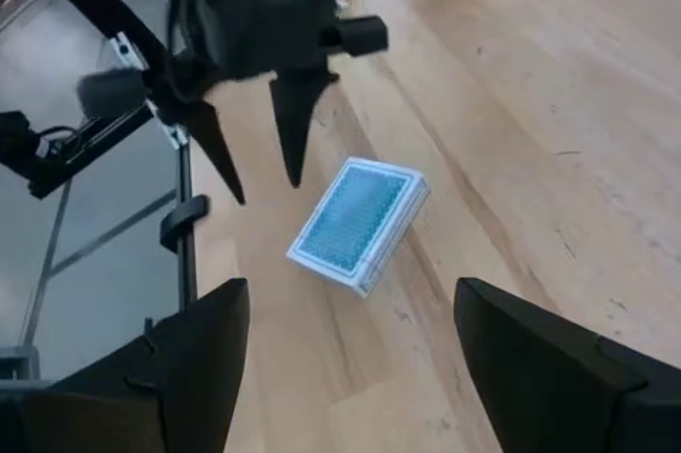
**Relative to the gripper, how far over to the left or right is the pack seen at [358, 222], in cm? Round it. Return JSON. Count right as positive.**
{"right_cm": 2}

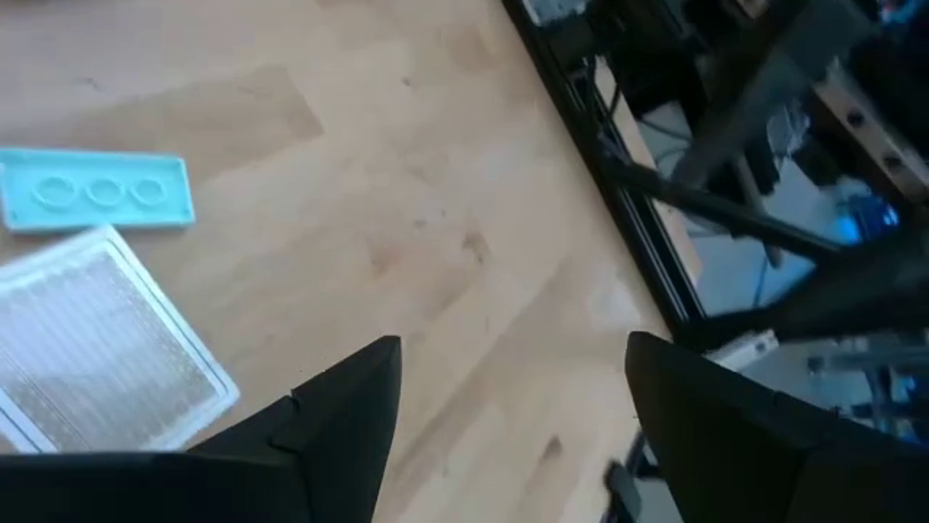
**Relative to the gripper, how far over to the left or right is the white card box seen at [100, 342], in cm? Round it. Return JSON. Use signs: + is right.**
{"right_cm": -15}

